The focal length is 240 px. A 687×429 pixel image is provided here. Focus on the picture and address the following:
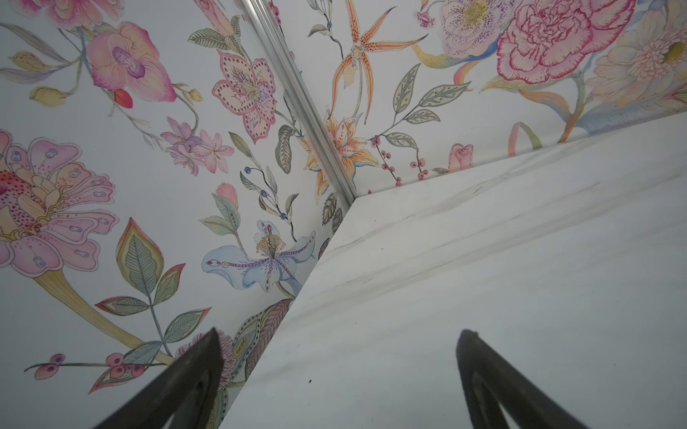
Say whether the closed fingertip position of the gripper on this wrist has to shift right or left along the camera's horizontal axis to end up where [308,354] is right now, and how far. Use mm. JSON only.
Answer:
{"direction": "left", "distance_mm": 38}

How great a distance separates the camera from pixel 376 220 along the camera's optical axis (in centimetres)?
46.1

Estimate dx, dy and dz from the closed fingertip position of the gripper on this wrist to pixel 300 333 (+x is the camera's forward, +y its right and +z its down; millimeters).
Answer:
(220, -52, 102)

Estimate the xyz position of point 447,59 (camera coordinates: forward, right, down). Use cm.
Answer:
(42.1, 18.8, -24.5)

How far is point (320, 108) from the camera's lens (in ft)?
1.843

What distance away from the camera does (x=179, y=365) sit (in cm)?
7.5

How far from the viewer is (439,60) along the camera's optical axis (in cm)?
42.6

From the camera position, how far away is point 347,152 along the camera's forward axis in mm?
595

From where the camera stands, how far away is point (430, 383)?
0.200 m

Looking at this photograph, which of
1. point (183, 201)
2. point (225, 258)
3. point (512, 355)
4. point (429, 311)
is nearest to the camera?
point (512, 355)

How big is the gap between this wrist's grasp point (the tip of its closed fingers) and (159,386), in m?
0.058

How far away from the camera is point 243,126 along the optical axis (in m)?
0.433

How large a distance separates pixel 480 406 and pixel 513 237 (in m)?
0.253

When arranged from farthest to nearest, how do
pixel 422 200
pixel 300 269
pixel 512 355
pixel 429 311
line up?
pixel 300 269, pixel 422 200, pixel 429 311, pixel 512 355

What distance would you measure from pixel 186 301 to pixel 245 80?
0.368 meters

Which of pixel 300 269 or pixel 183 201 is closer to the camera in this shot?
pixel 183 201

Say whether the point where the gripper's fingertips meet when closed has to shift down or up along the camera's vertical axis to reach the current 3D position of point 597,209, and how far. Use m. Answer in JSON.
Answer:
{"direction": "up", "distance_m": 0.050}

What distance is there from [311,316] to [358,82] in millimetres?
427

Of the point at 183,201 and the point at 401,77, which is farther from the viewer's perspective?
the point at 401,77

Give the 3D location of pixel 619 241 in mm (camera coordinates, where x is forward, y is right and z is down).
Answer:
(221, 257, 28)

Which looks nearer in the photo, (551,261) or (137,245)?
(551,261)

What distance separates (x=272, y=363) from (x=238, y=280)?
0.131 meters

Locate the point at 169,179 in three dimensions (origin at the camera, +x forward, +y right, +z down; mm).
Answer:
(327, -232, -37)

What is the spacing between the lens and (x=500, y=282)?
0.796 feet

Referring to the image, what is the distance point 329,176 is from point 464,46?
36.2cm

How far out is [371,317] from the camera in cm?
28.3

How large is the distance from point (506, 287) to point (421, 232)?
142 millimetres
